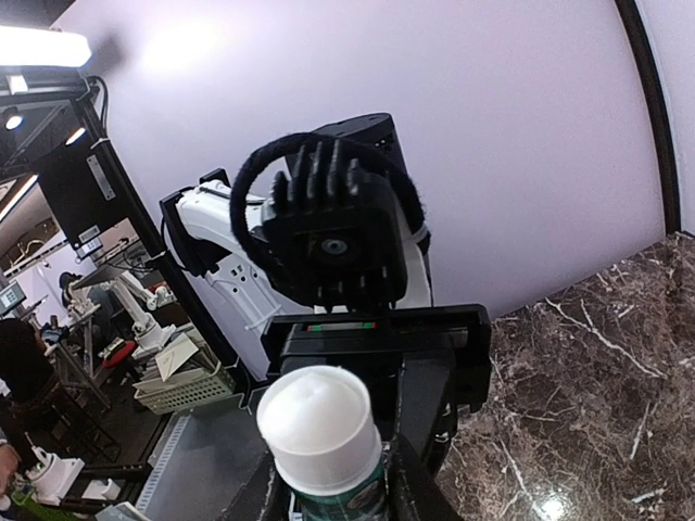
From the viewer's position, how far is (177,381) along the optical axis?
2.524 feet

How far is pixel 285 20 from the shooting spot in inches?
20.12

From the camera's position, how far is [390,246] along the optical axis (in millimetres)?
101

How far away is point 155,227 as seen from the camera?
66.4 centimetres

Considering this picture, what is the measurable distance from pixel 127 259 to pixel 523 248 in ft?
3.002

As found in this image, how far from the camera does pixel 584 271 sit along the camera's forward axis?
63.9cm

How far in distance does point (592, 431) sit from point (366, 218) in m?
0.456

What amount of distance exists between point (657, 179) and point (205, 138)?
888 millimetres

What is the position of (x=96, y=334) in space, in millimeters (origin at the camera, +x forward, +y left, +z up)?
(3020, 2320, -708)

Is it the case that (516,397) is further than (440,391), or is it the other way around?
(516,397)

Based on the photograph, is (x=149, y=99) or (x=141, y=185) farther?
(x=141, y=185)

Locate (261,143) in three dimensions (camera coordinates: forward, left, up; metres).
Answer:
(0.594, 0.128, 0.196)

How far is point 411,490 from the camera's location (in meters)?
0.066

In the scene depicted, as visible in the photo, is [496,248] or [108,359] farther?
[108,359]

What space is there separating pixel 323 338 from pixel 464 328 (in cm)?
6.0

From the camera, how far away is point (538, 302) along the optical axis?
2.033ft

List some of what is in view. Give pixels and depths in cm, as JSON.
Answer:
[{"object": "cap", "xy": [320, 423], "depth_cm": 6.0}]

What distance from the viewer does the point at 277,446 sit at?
60mm
